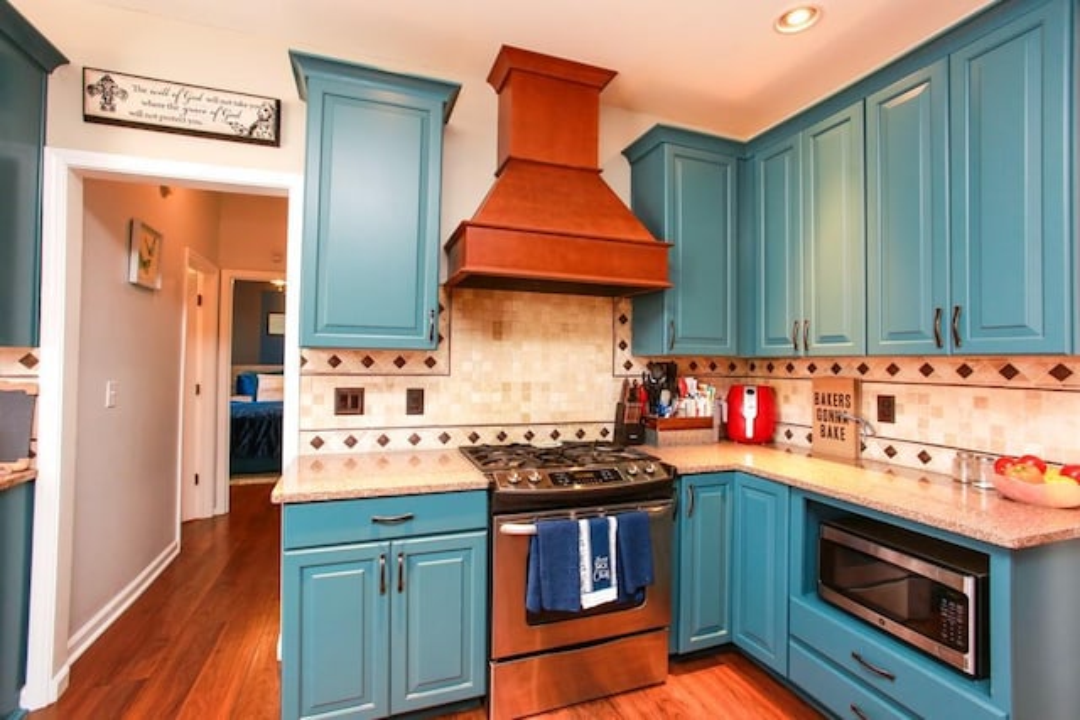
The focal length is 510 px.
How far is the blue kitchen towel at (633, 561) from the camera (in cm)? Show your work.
Edges: (632, 511), (636, 598)
Actual size: about 33.1 cm
Apparent size = sqrt((636 - 632)^2 + (598 - 511)^2) = 87 px
Distance from the camera = focal length * actual size / apparent size = 510 * 33.1 / 87 = 194.0 cm
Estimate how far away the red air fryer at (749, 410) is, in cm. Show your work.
Edges: (752, 384), (752, 444)
Actual size: about 31.6 cm
Apparent size = 444 - 384 = 60 px
Distance from the camera = focal length * actual size / apparent size = 510 * 31.6 / 60 = 268.6 cm
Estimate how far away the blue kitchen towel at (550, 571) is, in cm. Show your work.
Edges: (552, 518), (554, 612)
Actual size: about 33.3 cm
Apparent size = sqrt((554 - 552)^2 + (612 - 518)^2) = 94 px
Distance from the camera = focal length * actual size / apparent size = 510 * 33.3 / 94 = 180.7 cm
